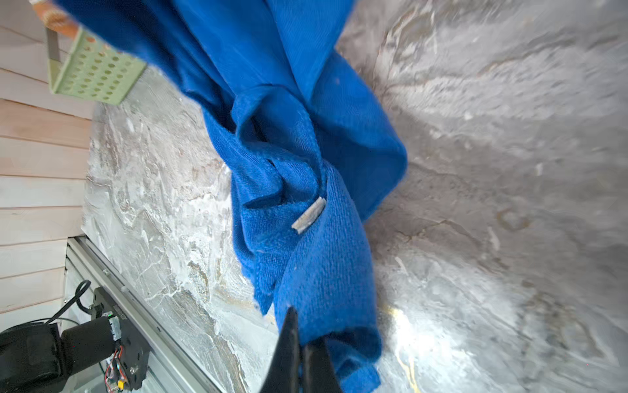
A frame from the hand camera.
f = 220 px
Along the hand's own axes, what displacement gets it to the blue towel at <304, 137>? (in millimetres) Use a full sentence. In the gripper's own frame, the offset from the fingertips to the blue towel at <304, 137> is 4 mm to the right, 55 mm up and 76 mm forward.
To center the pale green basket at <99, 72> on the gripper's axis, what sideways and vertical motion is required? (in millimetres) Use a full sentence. In the gripper frame, pointing the fingers straight at the pale green basket at <99, 72> calls for a shift of 293 mm to the left and 90 mm up.
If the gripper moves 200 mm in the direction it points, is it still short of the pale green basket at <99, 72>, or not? yes
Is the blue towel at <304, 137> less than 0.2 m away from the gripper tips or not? yes
